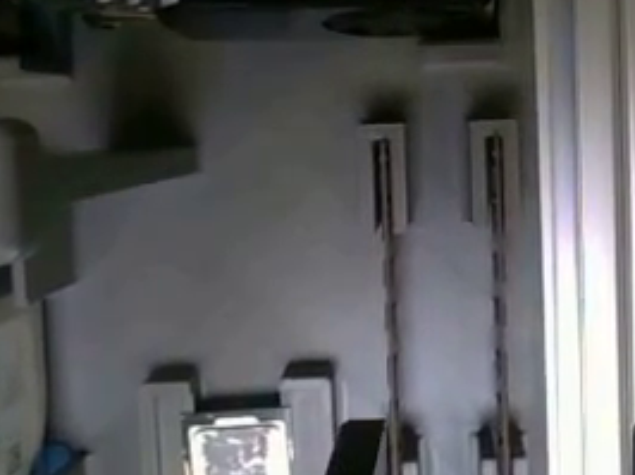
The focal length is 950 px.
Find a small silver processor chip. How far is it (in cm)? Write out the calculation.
Location: (242, 464)
Opposite edges: (186, 466), (288, 462)
Span in pixels = √((288 - 186)² + (466 - 462)²) = 102 px
Physical span ≈ 3.5 cm
Distance = focal length × physical span / span in pixels = 950 × 3.5 / 102 = 32.6 cm
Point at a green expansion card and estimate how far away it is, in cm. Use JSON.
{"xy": [185, 1], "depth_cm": 24.4}
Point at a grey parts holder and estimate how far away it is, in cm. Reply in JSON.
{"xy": [280, 220], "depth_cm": 32.1}
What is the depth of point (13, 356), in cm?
29.7
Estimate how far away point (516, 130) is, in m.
0.303
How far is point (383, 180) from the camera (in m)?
0.298
